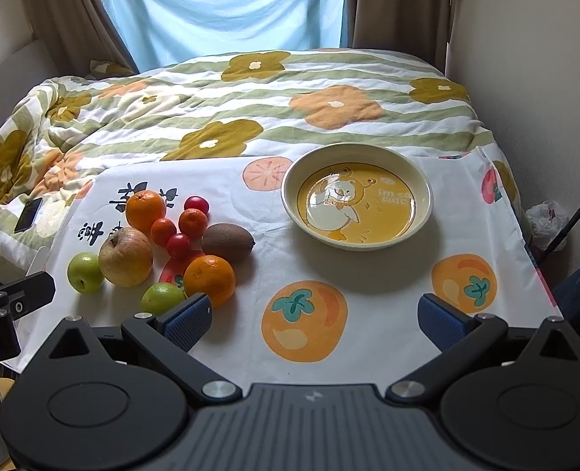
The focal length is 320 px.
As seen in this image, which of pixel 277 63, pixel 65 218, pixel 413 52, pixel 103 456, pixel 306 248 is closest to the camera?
pixel 103 456

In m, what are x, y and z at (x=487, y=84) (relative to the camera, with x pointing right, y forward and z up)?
(0.776, 0.996, 0.596)

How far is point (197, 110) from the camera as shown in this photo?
1.03 metres

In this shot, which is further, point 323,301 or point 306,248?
point 306,248

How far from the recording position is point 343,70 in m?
1.10

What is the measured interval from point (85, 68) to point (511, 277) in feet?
6.96

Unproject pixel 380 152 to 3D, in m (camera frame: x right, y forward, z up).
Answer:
(0.135, 0.461, 0.125)

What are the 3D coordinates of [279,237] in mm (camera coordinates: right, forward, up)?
(-14, 410, -3)

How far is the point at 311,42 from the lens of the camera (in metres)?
1.49

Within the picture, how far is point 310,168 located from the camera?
0.47 m

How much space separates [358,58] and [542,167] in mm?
819

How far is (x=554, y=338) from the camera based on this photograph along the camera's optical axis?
0.07 m

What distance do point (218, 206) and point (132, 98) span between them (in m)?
0.96

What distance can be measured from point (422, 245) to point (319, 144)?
1.690 feet

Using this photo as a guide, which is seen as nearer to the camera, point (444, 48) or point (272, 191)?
point (272, 191)

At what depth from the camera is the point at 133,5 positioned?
1251 millimetres

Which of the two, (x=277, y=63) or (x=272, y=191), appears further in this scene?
(x=277, y=63)

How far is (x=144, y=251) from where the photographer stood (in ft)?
1.17

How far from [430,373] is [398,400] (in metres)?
0.01

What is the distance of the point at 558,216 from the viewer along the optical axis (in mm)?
679

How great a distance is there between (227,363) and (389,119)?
0.84 metres

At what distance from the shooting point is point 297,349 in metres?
0.32

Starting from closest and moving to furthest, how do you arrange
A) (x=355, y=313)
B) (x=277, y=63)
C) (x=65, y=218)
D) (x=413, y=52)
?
(x=355, y=313)
(x=65, y=218)
(x=277, y=63)
(x=413, y=52)
